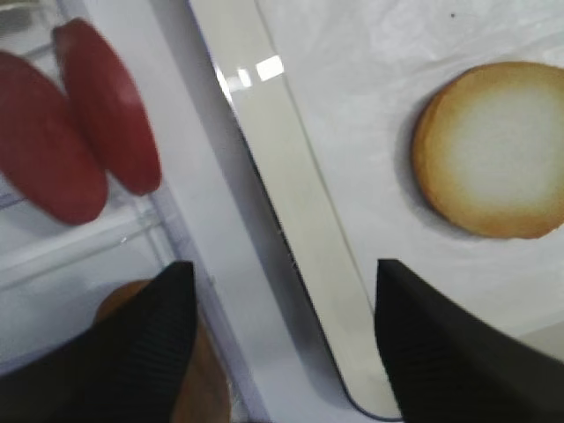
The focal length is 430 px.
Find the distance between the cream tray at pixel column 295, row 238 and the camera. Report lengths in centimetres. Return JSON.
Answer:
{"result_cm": 25.0}
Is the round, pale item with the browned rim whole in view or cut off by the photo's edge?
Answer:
It is partly cut off by the right edge of the photo.
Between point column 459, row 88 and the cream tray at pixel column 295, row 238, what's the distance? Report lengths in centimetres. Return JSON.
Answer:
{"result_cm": 11.9}
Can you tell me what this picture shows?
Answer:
A close view from above of a round, golden-edged item like a cookie or bun on a white surface with a raised cream rim, beside a pale divided container holding red oblong items and a brown rounded one, with two dark gripper fingers at the bottom.
